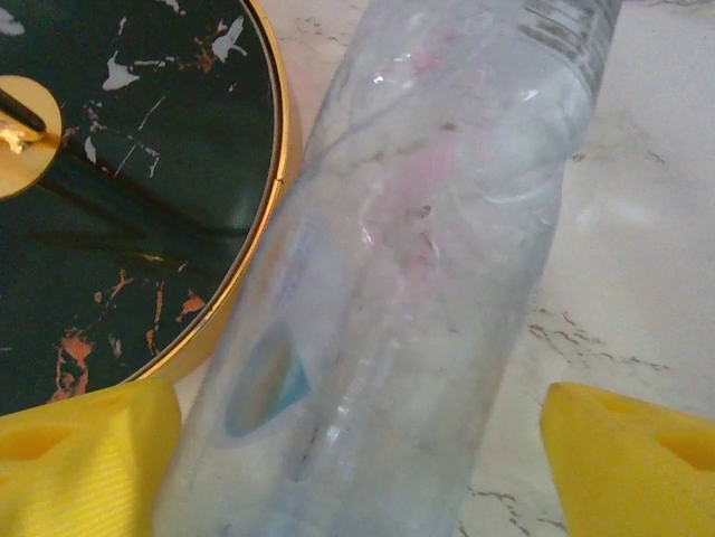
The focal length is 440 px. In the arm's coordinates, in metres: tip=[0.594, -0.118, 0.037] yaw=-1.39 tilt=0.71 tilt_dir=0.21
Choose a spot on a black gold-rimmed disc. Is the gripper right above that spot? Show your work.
Black gold-rimmed disc: at (113, 168)
Spot straight below the gripper: (361, 398)
Error right in the image ≈ -0.064 m
Error up in the image ≈ 0.055 m
Image right, in the arm's axes = (cos(yaw), sin(yaw)) = (cos(-1.39), sin(-1.39)) = (0.180, -0.984)
Image up, in the arm's axes = (-sin(yaw), cos(yaw)) = (0.984, 0.180)
Move = error right × image right + error up × image up = -0.064 × (0.180, -0.984) + 0.055 × (0.984, 0.180) = (0.043, 0.073) m
Target = tip + move = (0.594, -0.118) + (0.043, 0.073) = (0.637, -0.045) m
Length of the move = √(0.043² + 0.073²) = 0.085 m
Lined up (within 0.02 m)? 0.085 ≥ 0.02, so no
